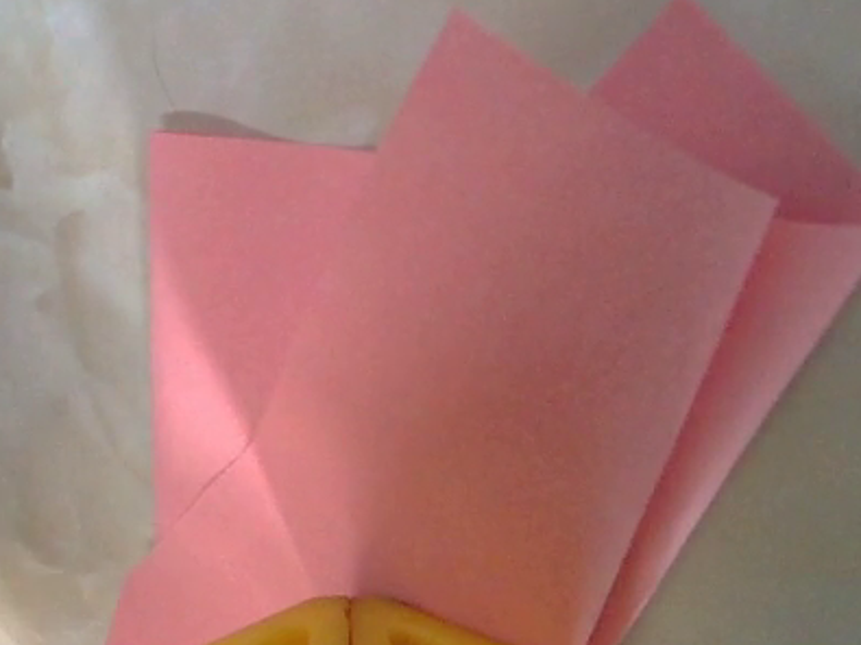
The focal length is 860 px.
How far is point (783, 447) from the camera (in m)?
0.062
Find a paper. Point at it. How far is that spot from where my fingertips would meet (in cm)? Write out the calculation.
Where the fingertips would meet: at (348, 644), depth ≈ 9.3 cm
Paper: at (469, 399), depth ≈ 7.6 cm
Ahead = object depth − fingertip depth = 7.6 − 9.3 = -1.7 cm
Right of the fingertips ≈ 1.1 cm
Down from the fingertips ≈ -2.8 cm
Distance = √(ahead² + right² + down²) = √((-1.7)² + 1.1² + (-2.8)²) = 3.5 cm
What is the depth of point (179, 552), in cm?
11.1
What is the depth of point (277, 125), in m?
0.088
